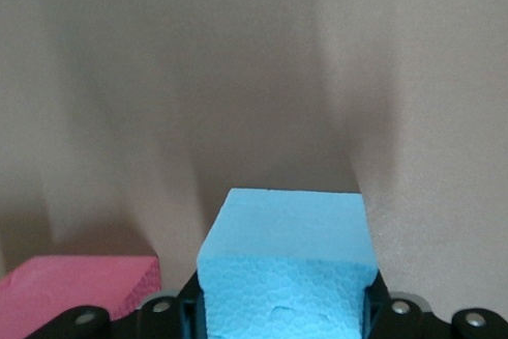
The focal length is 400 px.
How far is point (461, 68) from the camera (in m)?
0.171
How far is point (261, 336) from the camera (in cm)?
12.7
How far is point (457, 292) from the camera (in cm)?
19.2
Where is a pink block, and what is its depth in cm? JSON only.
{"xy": [47, 285], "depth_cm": 16.5}
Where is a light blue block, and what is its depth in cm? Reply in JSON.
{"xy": [288, 263], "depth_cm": 12.1}
